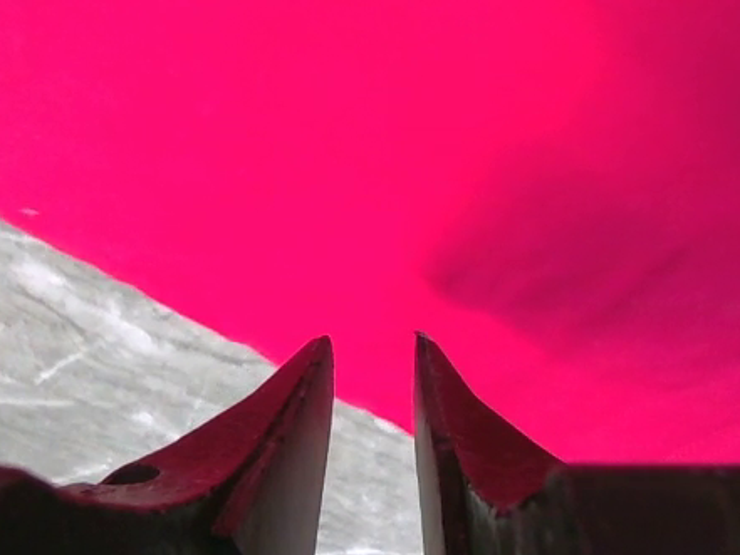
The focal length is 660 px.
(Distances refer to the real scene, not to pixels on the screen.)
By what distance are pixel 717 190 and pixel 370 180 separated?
0.083 metres

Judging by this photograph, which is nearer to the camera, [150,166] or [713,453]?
[150,166]

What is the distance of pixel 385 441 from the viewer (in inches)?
9.05

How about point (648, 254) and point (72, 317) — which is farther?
point (72, 317)

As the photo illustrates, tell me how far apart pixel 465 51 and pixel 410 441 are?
137mm

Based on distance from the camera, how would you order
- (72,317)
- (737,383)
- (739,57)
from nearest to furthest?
(739,57), (737,383), (72,317)

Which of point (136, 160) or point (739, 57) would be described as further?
point (136, 160)

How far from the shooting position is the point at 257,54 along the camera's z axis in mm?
148

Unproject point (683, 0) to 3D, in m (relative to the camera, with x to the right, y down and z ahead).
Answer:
(0.062, -0.054, 0.126)

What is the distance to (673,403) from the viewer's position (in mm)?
199

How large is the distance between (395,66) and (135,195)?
0.264 ft

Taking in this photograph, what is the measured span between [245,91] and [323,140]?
2.1 cm

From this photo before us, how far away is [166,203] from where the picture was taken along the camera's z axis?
17.9cm

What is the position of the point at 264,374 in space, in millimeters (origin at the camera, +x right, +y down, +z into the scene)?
(-34, 32, 217)

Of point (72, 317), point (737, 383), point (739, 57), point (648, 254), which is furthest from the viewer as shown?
point (72, 317)

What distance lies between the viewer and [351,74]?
148 mm

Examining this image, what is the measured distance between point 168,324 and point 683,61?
0.160 m

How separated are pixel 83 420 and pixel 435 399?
19.2 centimetres

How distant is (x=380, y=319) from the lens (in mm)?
192

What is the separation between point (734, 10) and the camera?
12.6 cm

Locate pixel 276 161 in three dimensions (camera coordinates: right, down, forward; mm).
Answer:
(-23, -29, 166)

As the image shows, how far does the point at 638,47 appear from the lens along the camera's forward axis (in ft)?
0.439

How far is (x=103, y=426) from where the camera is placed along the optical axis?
0.832 feet
